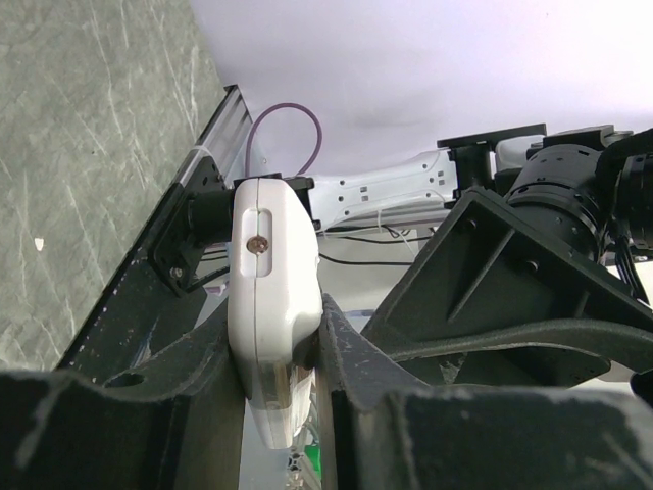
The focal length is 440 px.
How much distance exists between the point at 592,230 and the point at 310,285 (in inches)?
7.44

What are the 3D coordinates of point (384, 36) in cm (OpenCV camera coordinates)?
(8.3, -30.3, 64.3)

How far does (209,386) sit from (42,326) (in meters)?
0.311

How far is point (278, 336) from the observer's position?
91mm

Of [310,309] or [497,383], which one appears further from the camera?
[497,383]

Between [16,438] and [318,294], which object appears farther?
[318,294]

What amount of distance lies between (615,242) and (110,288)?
385mm

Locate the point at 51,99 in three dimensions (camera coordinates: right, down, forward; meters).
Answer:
(-0.225, -0.119, 0.347)

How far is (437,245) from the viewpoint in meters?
0.182

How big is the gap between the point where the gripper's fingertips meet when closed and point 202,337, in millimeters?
52

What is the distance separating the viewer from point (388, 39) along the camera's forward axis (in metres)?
0.646

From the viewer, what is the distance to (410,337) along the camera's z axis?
16.5 cm

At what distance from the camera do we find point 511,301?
0.181 m

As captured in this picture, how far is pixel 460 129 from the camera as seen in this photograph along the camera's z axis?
741 millimetres

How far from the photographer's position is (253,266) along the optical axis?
9.6 cm

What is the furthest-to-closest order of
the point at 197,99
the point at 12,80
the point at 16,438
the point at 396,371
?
1. the point at 197,99
2. the point at 12,80
3. the point at 396,371
4. the point at 16,438

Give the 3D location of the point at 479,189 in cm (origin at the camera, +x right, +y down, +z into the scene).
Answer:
(6.4, -2.3, 18.8)

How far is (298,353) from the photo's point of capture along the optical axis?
3.88 inches

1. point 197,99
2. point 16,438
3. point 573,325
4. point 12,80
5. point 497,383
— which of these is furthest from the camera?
point 197,99

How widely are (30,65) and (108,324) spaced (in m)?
0.219

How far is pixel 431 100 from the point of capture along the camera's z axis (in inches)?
27.87

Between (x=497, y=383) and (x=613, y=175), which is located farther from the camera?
(x=613, y=175)

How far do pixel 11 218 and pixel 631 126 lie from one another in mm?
855

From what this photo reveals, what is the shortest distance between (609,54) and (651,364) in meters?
0.642

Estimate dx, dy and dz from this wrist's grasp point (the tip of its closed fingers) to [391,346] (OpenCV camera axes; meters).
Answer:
(0.037, 0.019, 0.013)

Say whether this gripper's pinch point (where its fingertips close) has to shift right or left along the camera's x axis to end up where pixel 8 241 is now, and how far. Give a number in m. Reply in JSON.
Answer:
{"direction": "left", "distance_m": 0.210}

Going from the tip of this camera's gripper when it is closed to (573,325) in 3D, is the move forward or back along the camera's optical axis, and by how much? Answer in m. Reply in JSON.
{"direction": "forward", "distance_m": 0.022}
